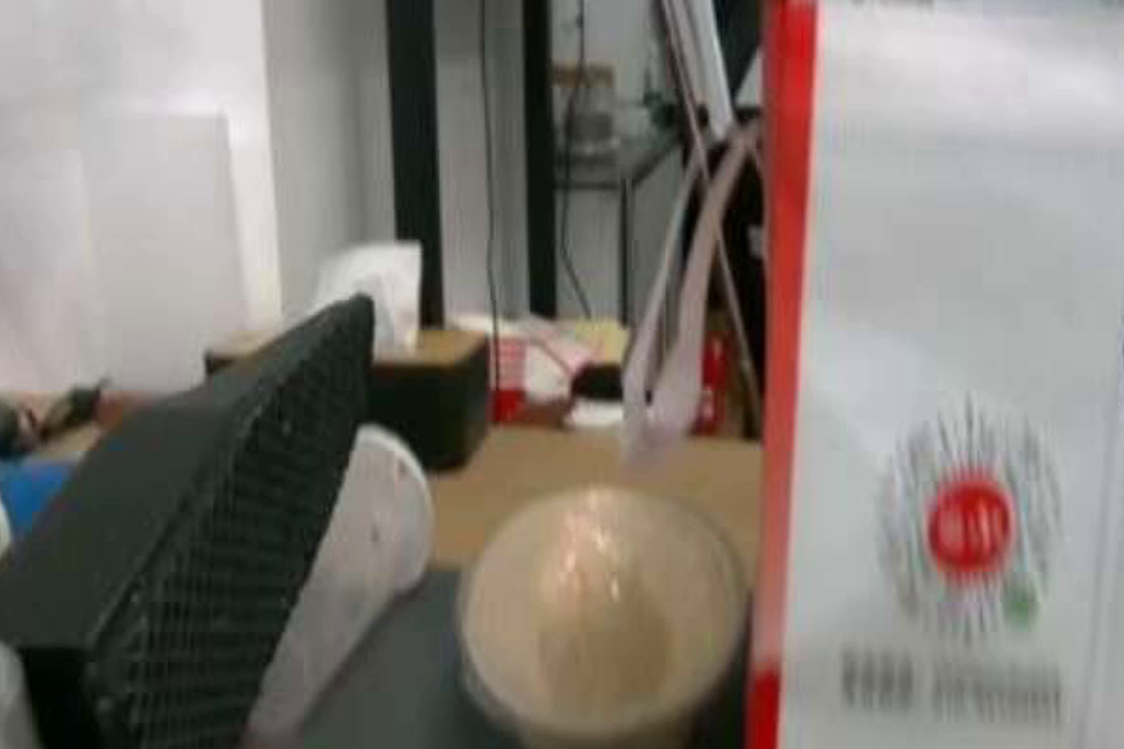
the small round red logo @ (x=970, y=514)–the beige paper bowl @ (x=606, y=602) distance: 35.8 centimetres
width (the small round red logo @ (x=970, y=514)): 2.1 centimetres
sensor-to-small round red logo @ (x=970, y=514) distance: 22.9 centimetres
